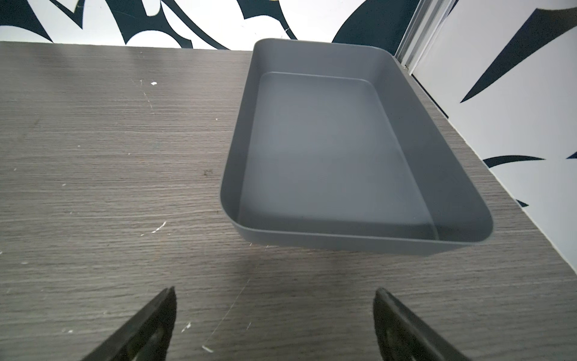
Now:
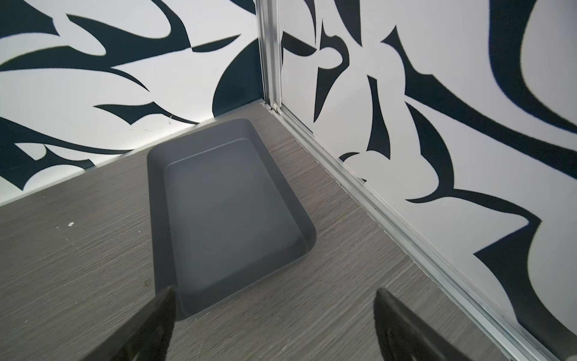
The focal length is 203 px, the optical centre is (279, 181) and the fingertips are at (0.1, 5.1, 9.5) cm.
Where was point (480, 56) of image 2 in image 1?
out of view
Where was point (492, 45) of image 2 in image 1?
out of view
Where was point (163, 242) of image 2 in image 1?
[241, 144]
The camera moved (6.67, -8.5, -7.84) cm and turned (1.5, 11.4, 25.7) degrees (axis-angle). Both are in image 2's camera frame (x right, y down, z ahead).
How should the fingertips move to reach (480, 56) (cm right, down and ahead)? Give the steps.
In image 1: out of view, so can't triangulate
Estimated depth ≈ 19.2 cm
Right of the camera ≈ 19.2 cm
Down from the camera ≈ -11.1 cm
Offset = (right, down, depth) − fingertips = (19.2, -11.1, 19.2) − (0.1, 5.1, 9.5) = (19.1, -16.2, 9.7) cm
Between the fingers? no
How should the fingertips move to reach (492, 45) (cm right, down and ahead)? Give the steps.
In image 1: out of view, so can't triangulate
Estimated depth ≈ 18.3 cm
Right of the camera ≈ 19.4 cm
Down from the camera ≈ -11.5 cm
Offset = (right, down, depth) − fingertips = (19.4, -11.5, 18.3) − (0.1, 5.1, 9.5) = (19.3, -16.6, 8.8) cm
Between the fingers? no
